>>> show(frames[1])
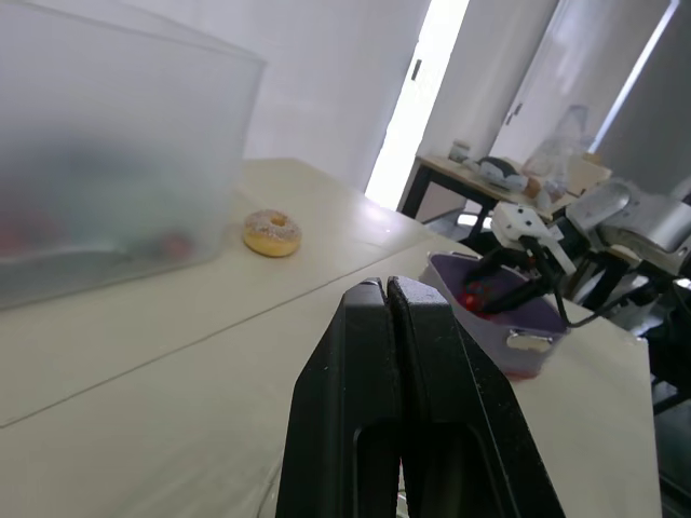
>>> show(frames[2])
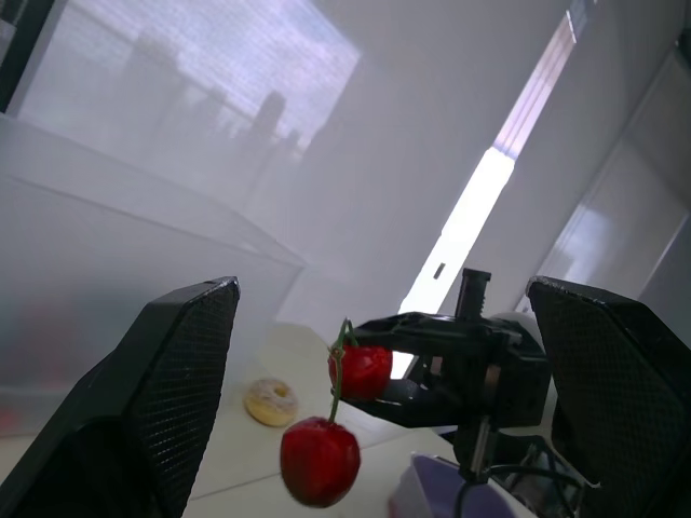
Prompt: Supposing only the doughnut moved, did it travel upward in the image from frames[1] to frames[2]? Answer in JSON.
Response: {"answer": "no"}

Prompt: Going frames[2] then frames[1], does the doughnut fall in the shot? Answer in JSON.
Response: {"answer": "no"}

